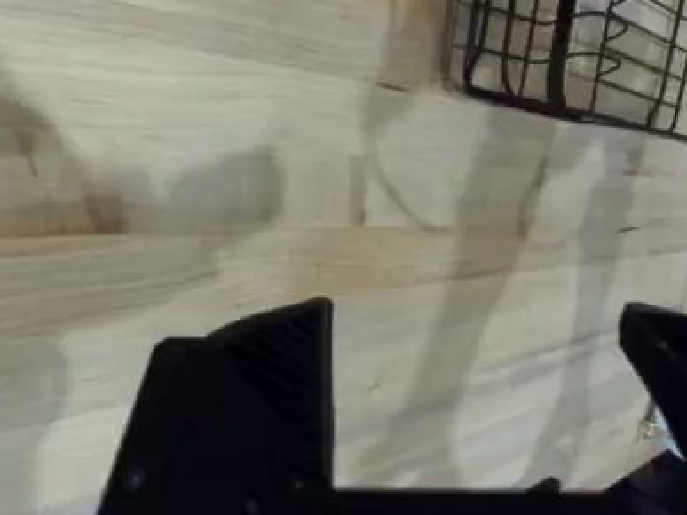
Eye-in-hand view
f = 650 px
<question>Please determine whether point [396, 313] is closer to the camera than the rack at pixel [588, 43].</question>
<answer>yes</answer>
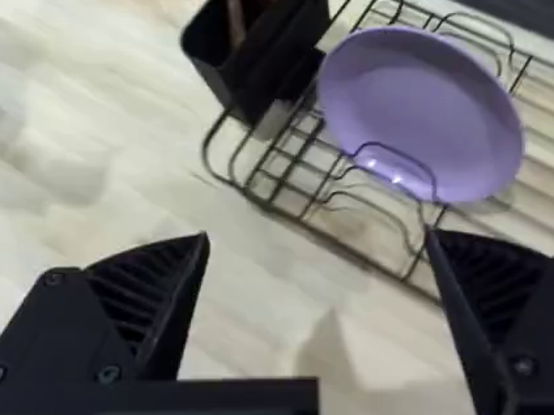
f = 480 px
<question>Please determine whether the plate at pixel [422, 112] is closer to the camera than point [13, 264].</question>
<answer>yes</answer>
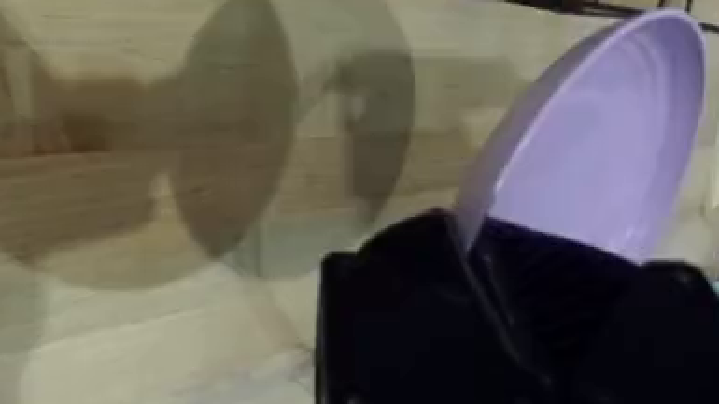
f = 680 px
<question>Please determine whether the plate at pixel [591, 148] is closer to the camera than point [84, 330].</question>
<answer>yes</answer>
